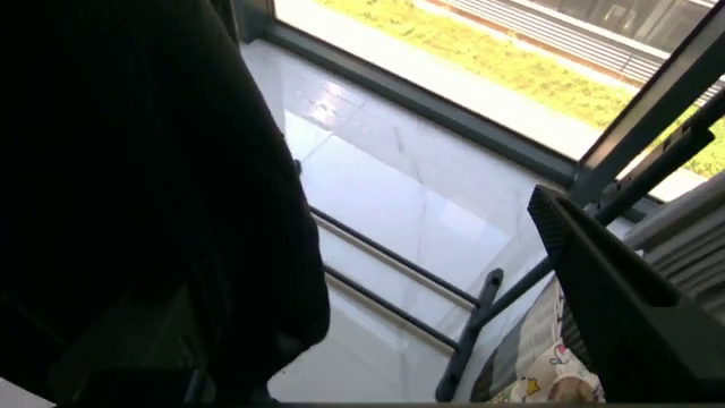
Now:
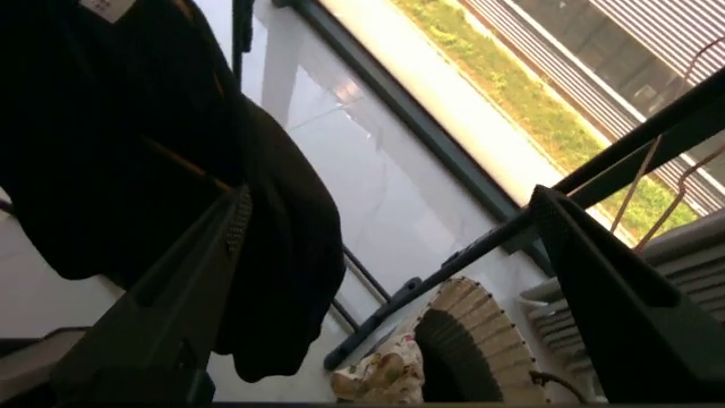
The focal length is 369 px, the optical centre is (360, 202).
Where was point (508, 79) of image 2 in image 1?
[476, 47]
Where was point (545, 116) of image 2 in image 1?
[524, 69]
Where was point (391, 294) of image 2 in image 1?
[476, 295]
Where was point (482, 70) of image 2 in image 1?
[448, 47]
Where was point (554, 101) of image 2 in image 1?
[528, 52]
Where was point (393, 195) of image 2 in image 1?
[435, 190]
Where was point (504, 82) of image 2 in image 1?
[474, 50]
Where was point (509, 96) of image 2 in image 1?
[483, 63]
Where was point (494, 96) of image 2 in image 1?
[470, 67]
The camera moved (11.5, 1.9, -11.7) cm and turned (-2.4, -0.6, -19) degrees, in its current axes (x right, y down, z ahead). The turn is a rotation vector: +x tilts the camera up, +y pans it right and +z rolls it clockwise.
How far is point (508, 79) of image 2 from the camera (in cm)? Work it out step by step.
In image 1: (476, 47)
Lens distortion: small
Without the rotation = (476, 47) rotated by (2.4, 0.6, 19) degrees = (530, 76)
Shift in x = 530 − 508 = 22 px
Pixels from centre = 530 − 360 = 170 px
Depth = (focal length × move right − pixels from centre × move ahead) / shift = (369 × 11.5 − 170 × (-11.7)) / 22 = (4243.5 − (-1989)) / 22 = 6232.5 / 22 = 283.3 cm
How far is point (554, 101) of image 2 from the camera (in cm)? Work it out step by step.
In image 1: (528, 52)
Lens distortion: small
Without the rotation = (528, 52) rotated by (2.4, 0.6, 19) degrees = (578, 98)
Shift in x = 578 − 554 = 24 px
Pixels from centre = 578 − 360 = 218 px
Depth = (focal length × move right − pixels from centre × move ahead) / shift = (369 × 11.5 − 218 × (-11.7)) / 24 = (4243.5 − (-2550.6)) / 24 = 6794.1 / 24 = 283.1 cm
